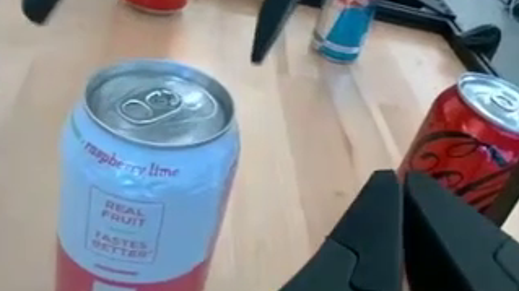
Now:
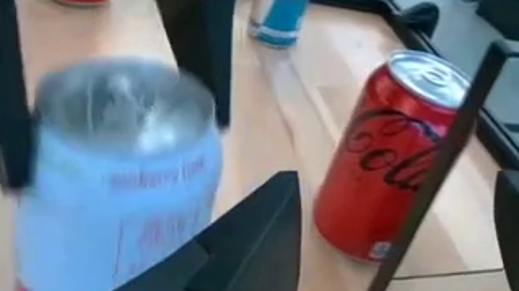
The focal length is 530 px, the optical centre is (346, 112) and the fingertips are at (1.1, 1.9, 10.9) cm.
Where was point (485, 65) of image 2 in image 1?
out of view
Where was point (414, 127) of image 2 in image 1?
[481, 151]
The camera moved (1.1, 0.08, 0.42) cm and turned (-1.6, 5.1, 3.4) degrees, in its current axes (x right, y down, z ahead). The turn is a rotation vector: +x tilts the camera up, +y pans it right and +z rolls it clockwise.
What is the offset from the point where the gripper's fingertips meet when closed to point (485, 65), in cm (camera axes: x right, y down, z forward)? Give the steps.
Same point in image 1: out of view, so can't triangulate
Estimated depth ~ 19.9 cm
Right of the camera = (x - centre x) * depth / focal length = (485 - 346) * 19.9 / 530 = 5.2 cm
Down from the camera = (y - centre y) * depth / focal length = (65 - 112) * 19.9 / 530 = -1.8 cm
From the fingertips = (right, down, depth) - fingertips = (5.2, -1.8, 19.9) - (1.1, 1.9, 10.9) = (4.1, -3.7, 9.0) cm
Between the fingers? no
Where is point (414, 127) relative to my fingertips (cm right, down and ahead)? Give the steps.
Same point in image 1: (481, 151)
Lens distortion: small, but the parallax is too slight for a reliable depth
Estimated depth ~ 27.6 cm
Right of the camera = (x - centre x) * depth / focal length = (414 - 346) * 27.6 / 530 = 3.5 cm
Down from the camera = (y - centre y) * depth / focal length = (127 - 112) * 27.6 / 530 = 0.8 cm
From the fingertips = (right, down, depth) - fingertips = (3.5, 0.8, 27.6) - (1.1, 1.9, 10.9) = (2.4, -1.1, 16.7) cm
Between the fingers? no
